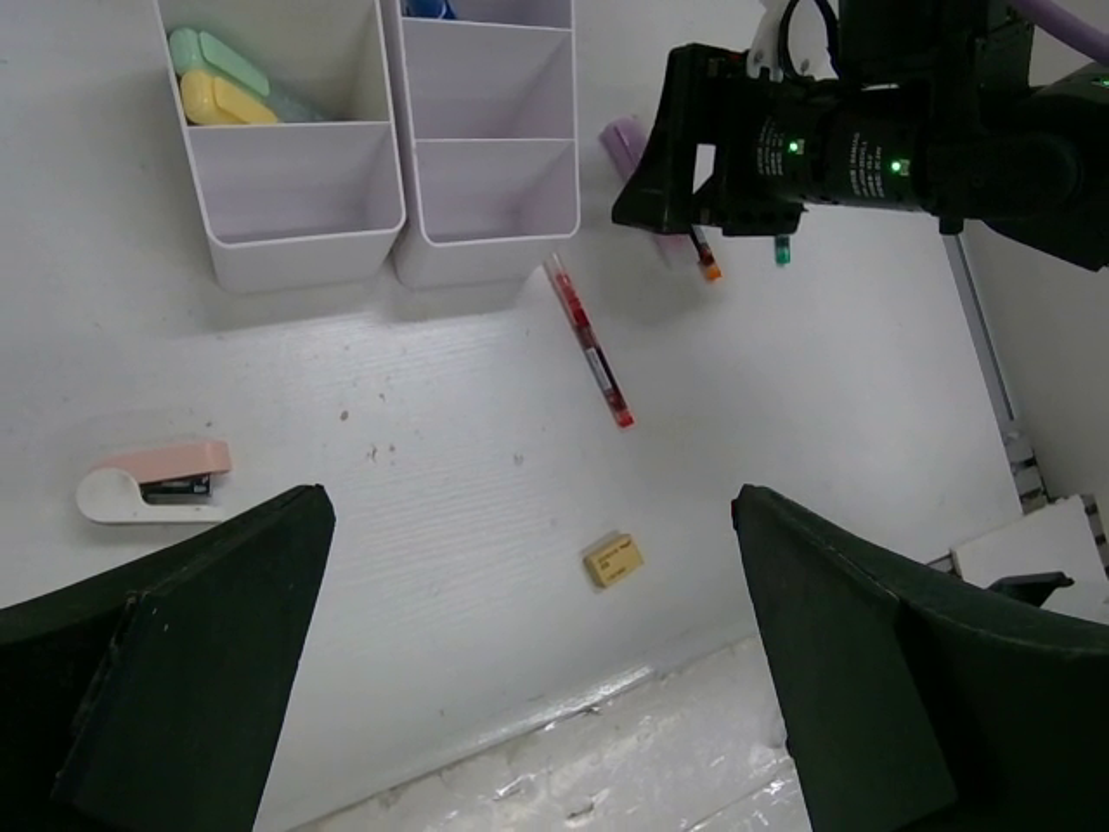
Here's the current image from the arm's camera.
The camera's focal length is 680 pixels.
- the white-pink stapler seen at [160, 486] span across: 3.4 cm
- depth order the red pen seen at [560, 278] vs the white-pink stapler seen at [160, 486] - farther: the red pen
